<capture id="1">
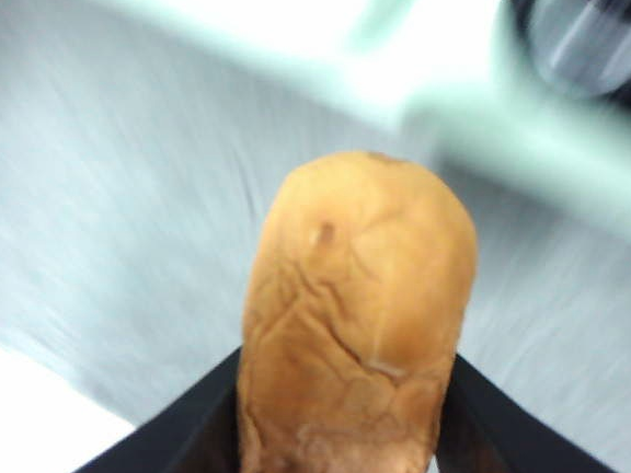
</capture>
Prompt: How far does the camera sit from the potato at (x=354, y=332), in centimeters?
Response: 8.6 cm

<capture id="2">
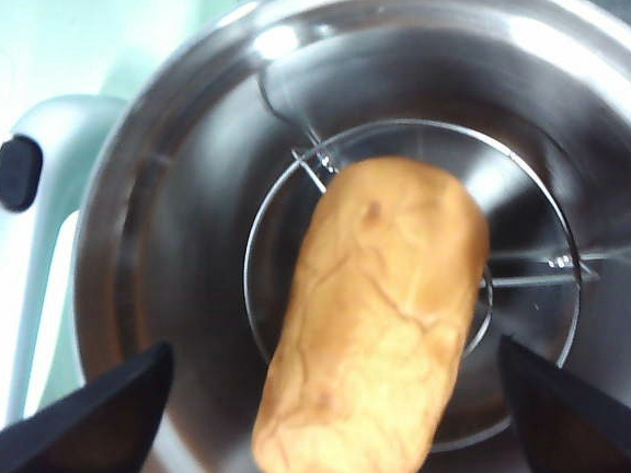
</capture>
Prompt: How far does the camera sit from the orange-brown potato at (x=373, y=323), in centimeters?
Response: 10.9 cm

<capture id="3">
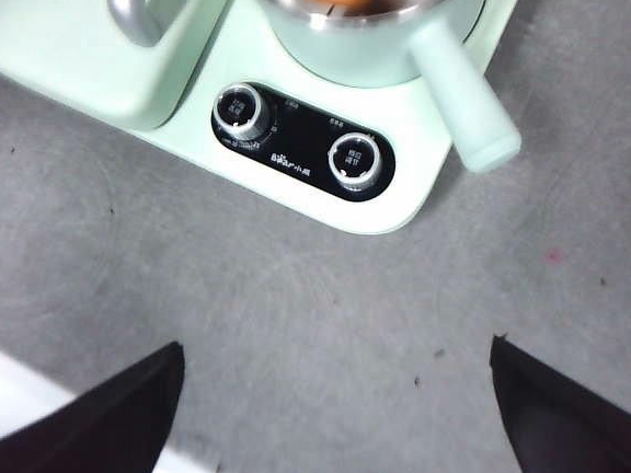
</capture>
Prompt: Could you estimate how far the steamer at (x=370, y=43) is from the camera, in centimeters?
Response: 26.9 cm

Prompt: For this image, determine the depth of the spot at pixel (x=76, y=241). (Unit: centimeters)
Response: 42.3 cm

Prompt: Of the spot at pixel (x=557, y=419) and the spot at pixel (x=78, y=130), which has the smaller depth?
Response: the spot at pixel (x=557, y=419)

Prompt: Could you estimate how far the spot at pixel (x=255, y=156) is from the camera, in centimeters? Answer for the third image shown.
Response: 34.3 cm

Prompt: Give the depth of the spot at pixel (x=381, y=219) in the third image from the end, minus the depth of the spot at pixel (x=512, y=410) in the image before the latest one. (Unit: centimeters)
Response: -2.6 cm

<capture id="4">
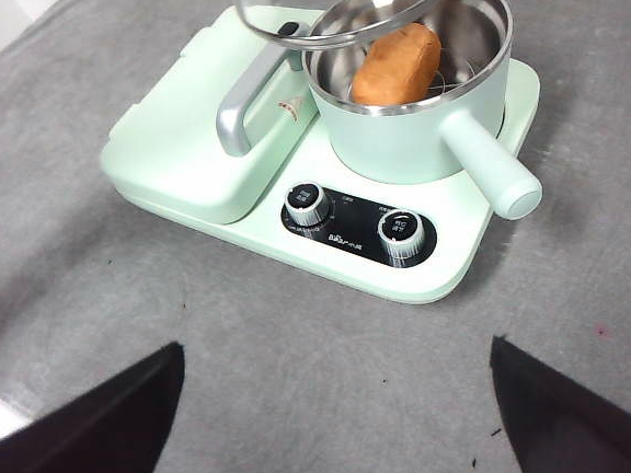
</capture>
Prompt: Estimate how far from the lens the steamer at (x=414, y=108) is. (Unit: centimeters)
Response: 33.4 cm

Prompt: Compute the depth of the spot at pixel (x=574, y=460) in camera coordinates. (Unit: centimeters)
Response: 8.3 cm

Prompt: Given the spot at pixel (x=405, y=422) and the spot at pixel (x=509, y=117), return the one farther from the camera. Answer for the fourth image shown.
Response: the spot at pixel (x=509, y=117)

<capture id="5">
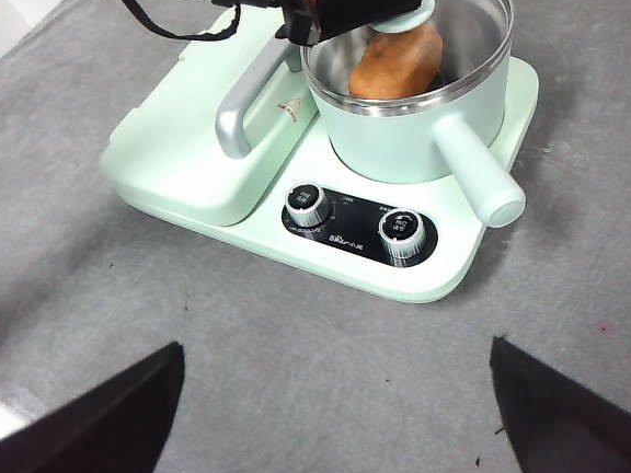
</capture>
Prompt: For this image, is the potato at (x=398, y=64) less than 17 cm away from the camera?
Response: nope

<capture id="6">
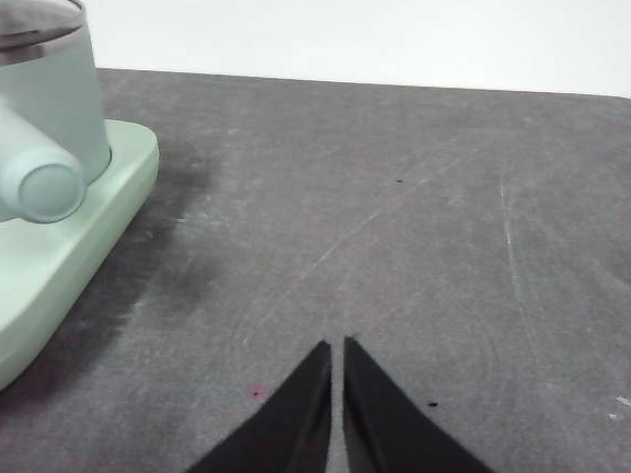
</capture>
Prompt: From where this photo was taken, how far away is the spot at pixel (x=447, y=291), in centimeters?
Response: 32.5 cm

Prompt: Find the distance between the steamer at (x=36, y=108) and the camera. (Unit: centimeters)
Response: 26.1 cm

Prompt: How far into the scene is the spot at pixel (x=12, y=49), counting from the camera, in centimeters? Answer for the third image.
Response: 35.1 cm

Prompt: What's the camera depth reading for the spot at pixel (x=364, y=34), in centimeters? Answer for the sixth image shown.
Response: 66.2 cm

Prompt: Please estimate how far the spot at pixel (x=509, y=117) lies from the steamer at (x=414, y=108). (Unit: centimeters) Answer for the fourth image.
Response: 12.8 cm

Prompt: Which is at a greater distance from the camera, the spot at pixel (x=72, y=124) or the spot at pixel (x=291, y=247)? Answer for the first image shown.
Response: the spot at pixel (x=72, y=124)

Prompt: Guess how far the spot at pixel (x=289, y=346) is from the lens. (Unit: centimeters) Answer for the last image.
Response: 28.2 cm

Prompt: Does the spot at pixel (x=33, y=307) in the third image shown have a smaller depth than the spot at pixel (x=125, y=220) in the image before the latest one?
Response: yep

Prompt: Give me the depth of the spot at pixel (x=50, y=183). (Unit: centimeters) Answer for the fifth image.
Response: 62.2 cm

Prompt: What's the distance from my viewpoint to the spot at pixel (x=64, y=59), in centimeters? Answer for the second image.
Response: 20.8 cm

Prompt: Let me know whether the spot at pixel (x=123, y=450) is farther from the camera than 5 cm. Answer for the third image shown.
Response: yep

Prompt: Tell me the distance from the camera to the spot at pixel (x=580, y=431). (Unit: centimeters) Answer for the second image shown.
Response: 8.5 cm

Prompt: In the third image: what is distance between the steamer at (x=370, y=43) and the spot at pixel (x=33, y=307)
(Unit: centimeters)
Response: 34.6 cm

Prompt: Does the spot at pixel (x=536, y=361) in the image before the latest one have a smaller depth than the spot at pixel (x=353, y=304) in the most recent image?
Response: yep

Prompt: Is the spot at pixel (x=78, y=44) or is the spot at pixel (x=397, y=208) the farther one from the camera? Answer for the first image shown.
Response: the spot at pixel (x=78, y=44)

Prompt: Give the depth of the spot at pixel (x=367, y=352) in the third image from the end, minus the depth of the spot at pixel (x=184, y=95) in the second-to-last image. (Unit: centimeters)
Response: -10.2 cm

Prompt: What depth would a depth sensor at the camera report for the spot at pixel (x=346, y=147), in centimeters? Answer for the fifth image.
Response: 40.1 cm

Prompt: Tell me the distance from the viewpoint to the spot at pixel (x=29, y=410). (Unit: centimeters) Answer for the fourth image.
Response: 44.8 cm

